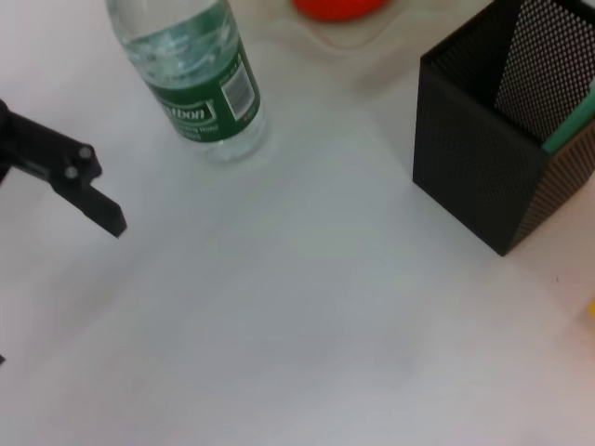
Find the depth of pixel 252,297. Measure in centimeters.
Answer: Depth: 32.6 centimeters.
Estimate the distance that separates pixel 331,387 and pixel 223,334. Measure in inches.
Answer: approx 2.7 inches
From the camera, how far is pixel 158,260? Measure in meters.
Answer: I'd estimate 0.346 meters.
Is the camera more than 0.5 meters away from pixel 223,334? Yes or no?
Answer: No
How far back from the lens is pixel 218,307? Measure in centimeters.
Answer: Close to 32.6 centimeters.
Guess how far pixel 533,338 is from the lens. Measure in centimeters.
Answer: Close to 29.4 centimeters.
